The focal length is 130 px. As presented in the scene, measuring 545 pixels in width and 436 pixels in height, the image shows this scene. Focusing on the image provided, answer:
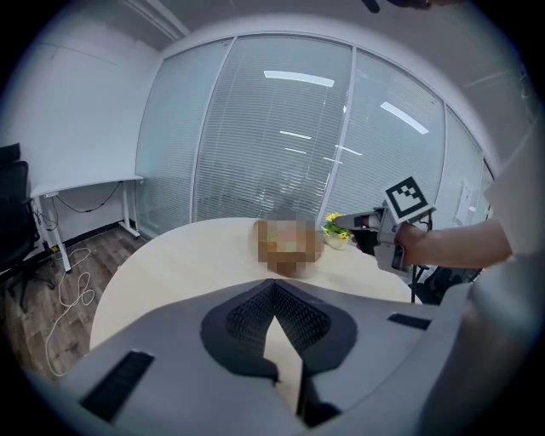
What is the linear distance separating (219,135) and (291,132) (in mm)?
568

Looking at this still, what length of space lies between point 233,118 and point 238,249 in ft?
3.24

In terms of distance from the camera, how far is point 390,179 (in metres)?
0.75

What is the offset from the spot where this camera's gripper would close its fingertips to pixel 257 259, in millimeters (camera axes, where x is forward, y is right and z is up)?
(291, -56, -80)

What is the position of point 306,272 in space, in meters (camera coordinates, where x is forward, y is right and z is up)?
(0.389, 0.108, -0.175)

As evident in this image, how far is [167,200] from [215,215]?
1.954 ft

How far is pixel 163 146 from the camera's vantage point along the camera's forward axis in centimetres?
95.6

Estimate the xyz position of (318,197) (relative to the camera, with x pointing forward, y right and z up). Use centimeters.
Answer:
(90.1, 33.2, 15.2)

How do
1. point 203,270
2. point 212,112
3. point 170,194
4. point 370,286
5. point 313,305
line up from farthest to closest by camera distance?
1. point 170,194
2. point 212,112
3. point 370,286
4. point 203,270
5. point 313,305

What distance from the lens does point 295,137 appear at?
2.670ft

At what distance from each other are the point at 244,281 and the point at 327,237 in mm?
479

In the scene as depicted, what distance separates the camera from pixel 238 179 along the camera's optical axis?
3.134 ft

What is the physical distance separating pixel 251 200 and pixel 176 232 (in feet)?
2.08

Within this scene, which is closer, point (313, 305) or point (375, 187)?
point (313, 305)

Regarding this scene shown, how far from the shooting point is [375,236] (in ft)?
0.68

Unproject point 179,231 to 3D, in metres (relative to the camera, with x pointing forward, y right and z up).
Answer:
(0.429, -0.357, -0.051)

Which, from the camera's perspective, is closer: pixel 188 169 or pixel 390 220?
pixel 390 220

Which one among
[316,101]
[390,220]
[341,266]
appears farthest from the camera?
[316,101]

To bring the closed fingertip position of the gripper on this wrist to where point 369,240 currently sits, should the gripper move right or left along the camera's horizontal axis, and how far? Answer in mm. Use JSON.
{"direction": "right", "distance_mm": 186}

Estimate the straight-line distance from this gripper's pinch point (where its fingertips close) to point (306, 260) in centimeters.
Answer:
23.6

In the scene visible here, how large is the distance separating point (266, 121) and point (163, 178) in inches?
43.98

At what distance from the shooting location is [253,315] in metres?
0.07

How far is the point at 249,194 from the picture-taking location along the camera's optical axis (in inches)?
38.40

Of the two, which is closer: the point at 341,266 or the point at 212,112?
the point at 341,266

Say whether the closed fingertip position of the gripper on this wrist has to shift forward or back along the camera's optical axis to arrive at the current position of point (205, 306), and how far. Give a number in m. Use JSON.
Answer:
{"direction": "back", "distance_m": 0.054}

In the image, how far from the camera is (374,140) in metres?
0.70

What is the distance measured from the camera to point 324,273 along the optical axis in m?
0.40
